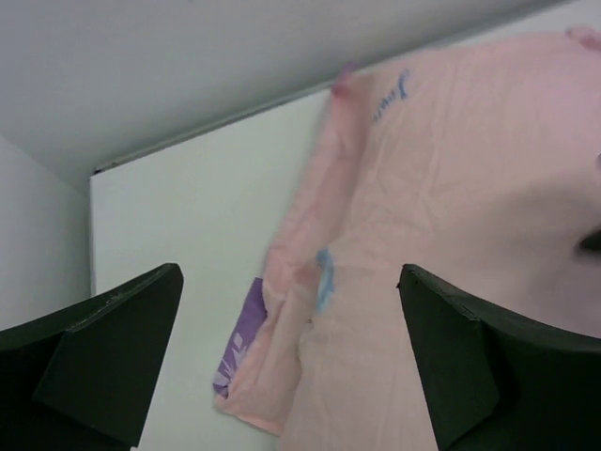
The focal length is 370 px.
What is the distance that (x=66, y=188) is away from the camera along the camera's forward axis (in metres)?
0.683

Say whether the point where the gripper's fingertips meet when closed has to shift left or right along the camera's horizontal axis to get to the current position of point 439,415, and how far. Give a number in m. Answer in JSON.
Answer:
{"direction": "right", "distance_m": 0.047}

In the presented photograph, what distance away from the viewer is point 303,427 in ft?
1.377

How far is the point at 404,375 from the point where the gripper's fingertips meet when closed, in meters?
0.329

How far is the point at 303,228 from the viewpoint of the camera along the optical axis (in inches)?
20.51

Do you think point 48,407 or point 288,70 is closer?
point 48,407

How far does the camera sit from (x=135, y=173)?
635 mm

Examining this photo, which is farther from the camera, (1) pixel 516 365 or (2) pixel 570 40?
(2) pixel 570 40

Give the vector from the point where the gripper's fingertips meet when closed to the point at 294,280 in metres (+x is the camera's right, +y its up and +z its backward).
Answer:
(-0.006, -0.050, -0.344)

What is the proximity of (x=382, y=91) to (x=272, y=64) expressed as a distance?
0.204 m

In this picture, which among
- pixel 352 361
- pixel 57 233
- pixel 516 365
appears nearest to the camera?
pixel 516 365

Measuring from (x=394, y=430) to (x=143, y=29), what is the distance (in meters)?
0.622

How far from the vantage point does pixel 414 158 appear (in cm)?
52.4

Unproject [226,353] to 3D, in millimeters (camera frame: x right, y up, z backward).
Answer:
(-99, -159, -474)

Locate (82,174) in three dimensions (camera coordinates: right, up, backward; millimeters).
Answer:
(-430, 110, -707)

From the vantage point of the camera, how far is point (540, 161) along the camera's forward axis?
467 millimetres

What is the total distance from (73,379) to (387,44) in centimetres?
70.3

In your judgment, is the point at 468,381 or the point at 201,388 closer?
the point at 468,381

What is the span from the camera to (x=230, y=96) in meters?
0.672

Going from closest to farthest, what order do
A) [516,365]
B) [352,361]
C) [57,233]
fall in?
[516,365] < [352,361] < [57,233]

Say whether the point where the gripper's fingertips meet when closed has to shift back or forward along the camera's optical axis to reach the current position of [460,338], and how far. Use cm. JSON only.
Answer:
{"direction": "back", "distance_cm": 5.5}

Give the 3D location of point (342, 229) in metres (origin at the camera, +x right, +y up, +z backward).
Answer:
(0.054, 0.001, -0.505)

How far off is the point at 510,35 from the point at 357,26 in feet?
0.812

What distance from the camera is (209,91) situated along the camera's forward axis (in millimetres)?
651

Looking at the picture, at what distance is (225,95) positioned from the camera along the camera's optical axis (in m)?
0.669

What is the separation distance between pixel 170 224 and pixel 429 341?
0.523m

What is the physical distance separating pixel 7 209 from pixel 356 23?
2.087 ft
